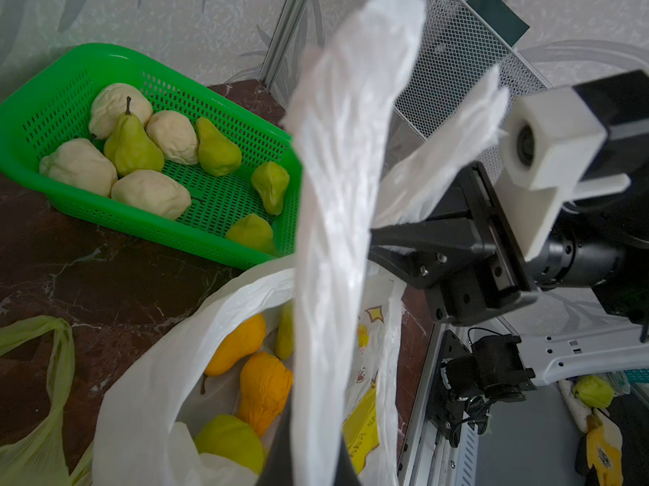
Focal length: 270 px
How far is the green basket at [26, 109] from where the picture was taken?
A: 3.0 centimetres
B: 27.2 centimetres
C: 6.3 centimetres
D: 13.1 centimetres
B: 27.2 centimetres
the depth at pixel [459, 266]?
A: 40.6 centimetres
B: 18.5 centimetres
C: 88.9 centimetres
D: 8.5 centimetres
B: 18.5 centimetres
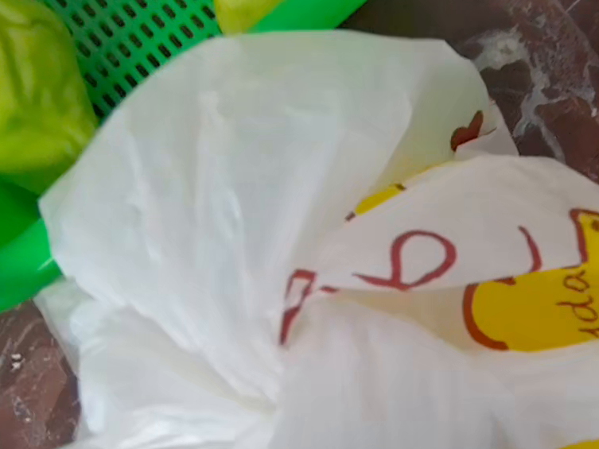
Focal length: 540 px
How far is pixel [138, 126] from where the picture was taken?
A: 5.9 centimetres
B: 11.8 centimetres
B: 11.8 centimetres
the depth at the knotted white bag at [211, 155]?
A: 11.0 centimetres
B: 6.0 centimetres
A: 11.0 centimetres
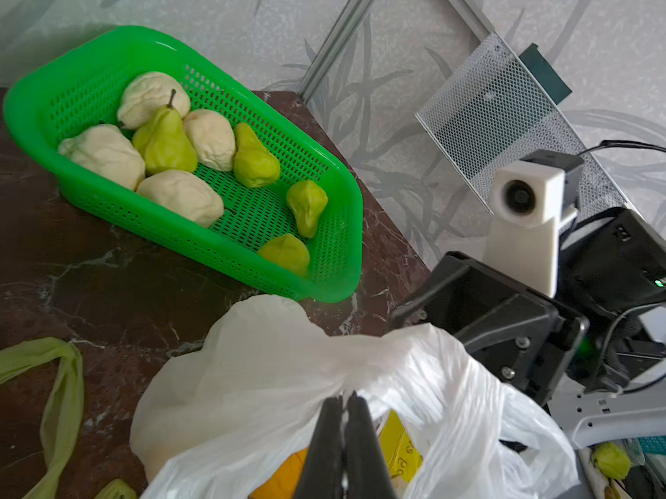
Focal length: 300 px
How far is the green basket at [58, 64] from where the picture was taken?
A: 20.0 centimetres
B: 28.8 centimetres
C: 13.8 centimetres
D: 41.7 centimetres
B: 28.8 centimetres
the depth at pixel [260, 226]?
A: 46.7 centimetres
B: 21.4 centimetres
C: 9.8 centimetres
A: 46.7 centimetres
